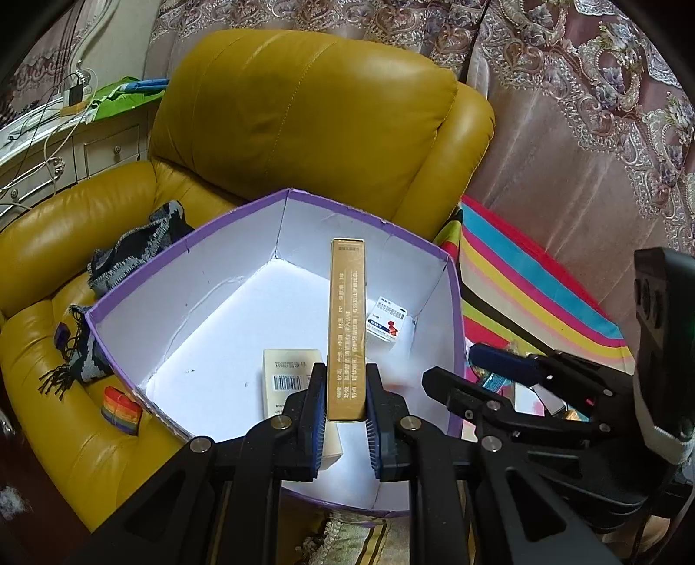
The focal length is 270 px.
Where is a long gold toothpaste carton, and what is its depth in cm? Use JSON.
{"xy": [346, 322], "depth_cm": 11.0}
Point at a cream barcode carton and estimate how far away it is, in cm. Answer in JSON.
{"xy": [289, 374], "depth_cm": 20.6}
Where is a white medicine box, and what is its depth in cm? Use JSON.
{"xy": [387, 320], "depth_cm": 30.9}
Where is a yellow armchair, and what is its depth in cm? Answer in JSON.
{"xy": [304, 113], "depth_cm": 34.4}
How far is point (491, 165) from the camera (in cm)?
55.3
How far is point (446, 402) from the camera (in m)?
0.133
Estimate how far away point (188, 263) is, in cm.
21.5
